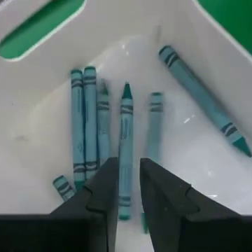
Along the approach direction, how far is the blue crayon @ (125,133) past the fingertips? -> 4.6 cm
